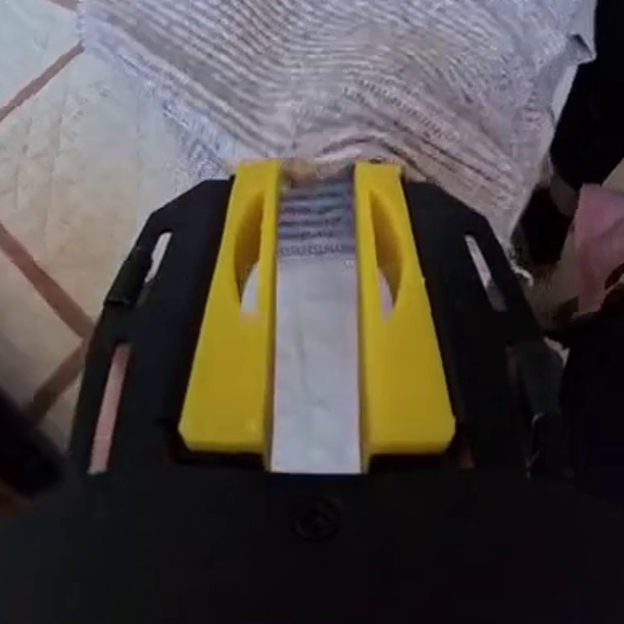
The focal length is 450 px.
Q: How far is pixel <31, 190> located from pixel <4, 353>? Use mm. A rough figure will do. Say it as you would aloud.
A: one hundred twelve millimetres
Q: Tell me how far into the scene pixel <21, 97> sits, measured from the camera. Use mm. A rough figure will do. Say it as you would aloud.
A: two hundred eighty-four millimetres
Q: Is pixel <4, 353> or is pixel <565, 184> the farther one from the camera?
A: pixel <565, 184>
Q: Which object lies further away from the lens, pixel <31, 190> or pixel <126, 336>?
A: pixel <31, 190>
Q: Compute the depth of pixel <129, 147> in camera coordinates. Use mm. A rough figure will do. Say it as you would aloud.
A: two hundred seventy-six millimetres
